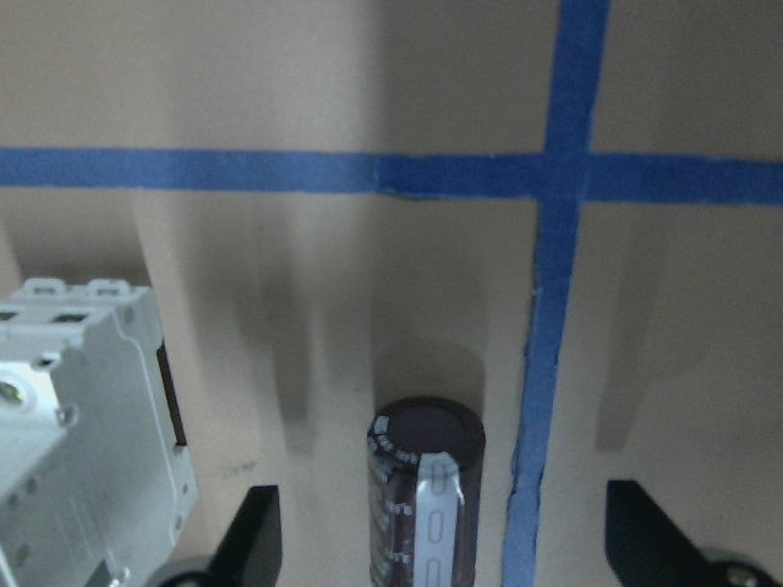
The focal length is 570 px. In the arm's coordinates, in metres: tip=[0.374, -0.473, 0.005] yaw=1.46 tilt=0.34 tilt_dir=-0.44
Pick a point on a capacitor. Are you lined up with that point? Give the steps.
Capacitor: pixel (425, 440)
Spot straight below the gripper: (438, 498)
Error right in the picture ≈ -0.003 m
Error up in the picture ≈ 0.029 m
Picture right, in the arm's axes = (cos(yaw), sin(yaw)) = (cos(1.46), sin(1.46)) = (0.111, 0.994)
Picture up, in the arm's axes = (-sin(yaw), cos(yaw)) = (-0.994, 0.111)
Move = error right × picture right + error up × picture up = -0.003 × (0.111, 0.994) + 0.029 × (-0.994, 0.111) = (-0.029, 0.000) m
Target = tip + move = (0.374, -0.473) + (-0.029, 0.000) = (0.345, -0.473) m
Distance to move = √((-0.029)² + 0.000²) = 0.029 m
Lined up (within 0.02 m)? 0.029 ≥ 0.02, so no
